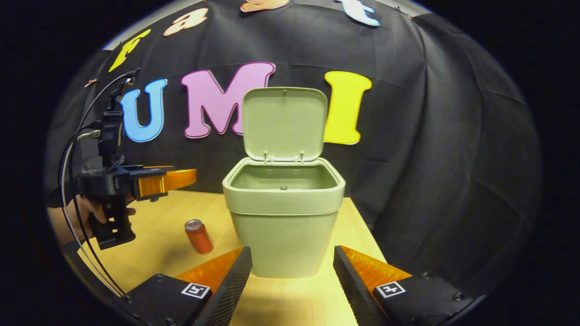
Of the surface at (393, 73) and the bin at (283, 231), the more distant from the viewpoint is the surface at (393, 73).
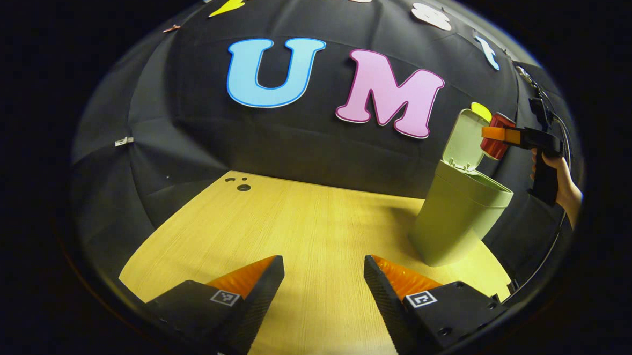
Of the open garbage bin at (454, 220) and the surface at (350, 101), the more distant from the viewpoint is the surface at (350, 101).
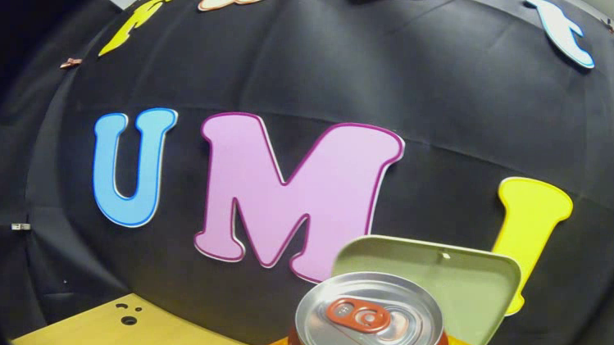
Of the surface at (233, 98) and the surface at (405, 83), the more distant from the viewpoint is the surface at (233, 98).
